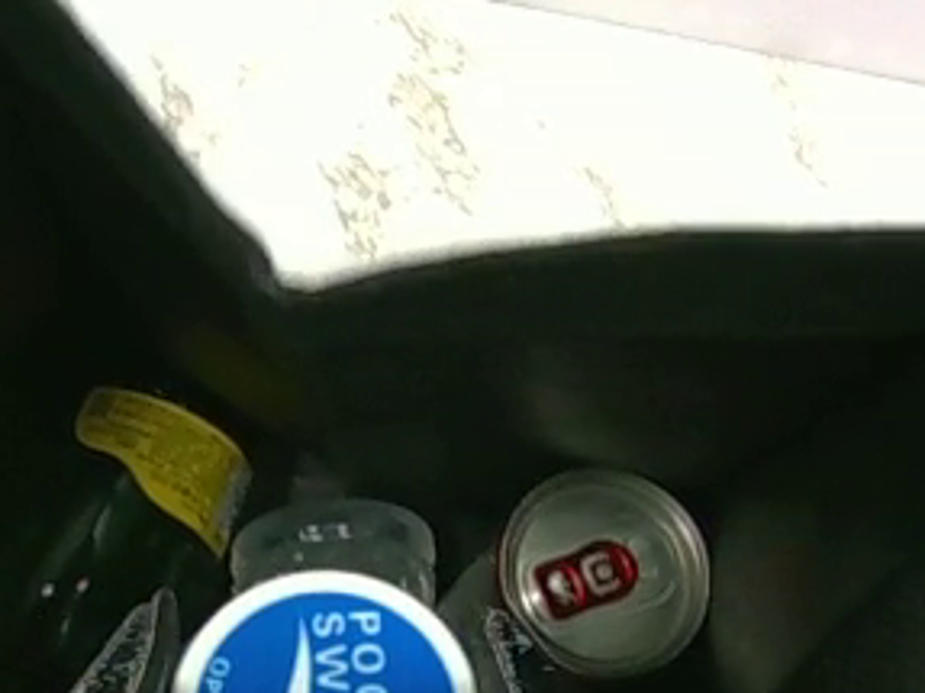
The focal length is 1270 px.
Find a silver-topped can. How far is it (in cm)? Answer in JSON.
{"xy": [604, 568], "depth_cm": 30.4}
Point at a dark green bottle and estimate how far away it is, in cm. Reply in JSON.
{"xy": [156, 465], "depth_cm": 37.2}
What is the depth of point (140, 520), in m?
0.374
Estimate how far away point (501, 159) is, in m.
0.513
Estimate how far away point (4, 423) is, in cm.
35.6
